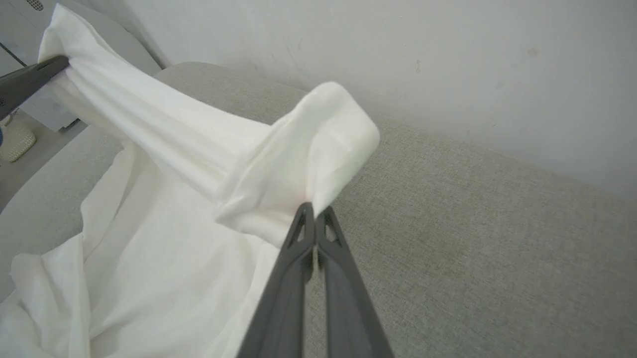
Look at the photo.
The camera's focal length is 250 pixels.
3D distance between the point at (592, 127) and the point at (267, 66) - 55.6 cm.
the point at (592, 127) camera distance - 26.5 cm.
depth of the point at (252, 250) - 24.9 cm.
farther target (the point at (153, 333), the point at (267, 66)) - The point at (267, 66).
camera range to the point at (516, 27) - 24.5 cm.
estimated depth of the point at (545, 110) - 28.5 cm.
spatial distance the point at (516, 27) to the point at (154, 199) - 47.1 cm.
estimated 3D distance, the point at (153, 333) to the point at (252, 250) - 12.2 cm.
